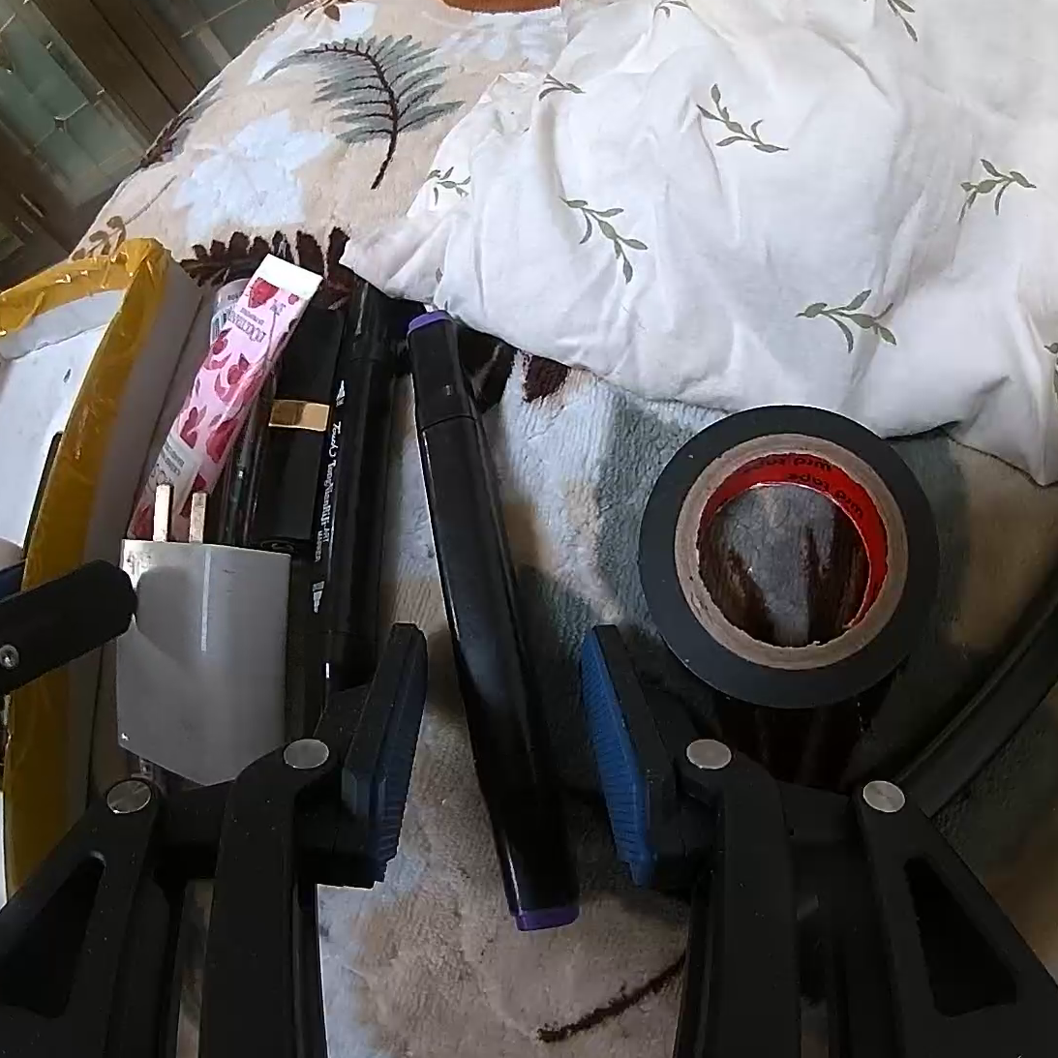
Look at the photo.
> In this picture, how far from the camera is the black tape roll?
Around 11.4 centimeters
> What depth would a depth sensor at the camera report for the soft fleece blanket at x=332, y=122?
Around 23.9 centimeters
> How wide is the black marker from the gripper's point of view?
Around 1.3 centimeters
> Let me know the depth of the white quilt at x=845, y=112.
Around 8.5 centimeters
